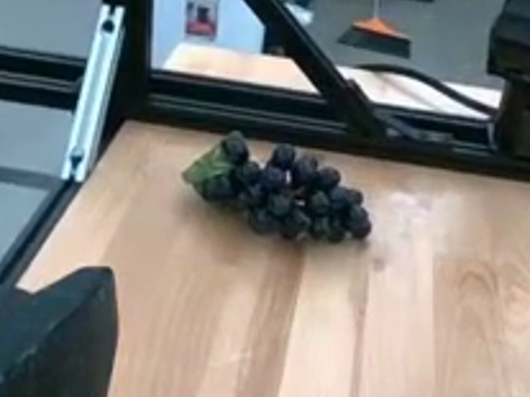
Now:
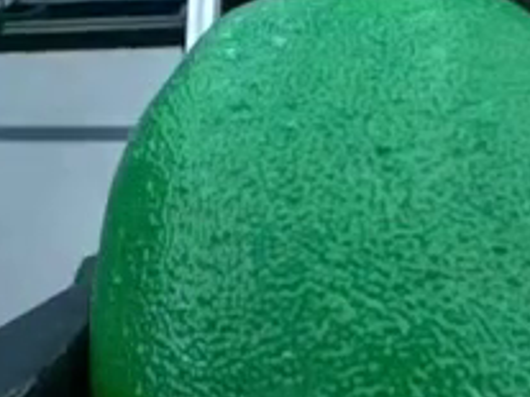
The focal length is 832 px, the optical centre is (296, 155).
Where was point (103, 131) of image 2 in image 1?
out of view
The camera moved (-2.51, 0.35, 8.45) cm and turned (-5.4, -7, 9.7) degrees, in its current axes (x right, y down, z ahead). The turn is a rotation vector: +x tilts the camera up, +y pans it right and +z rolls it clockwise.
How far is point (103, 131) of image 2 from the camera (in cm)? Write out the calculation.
In image 1: out of view, so can't triangulate
Estimated depth ≈ 207.5 cm
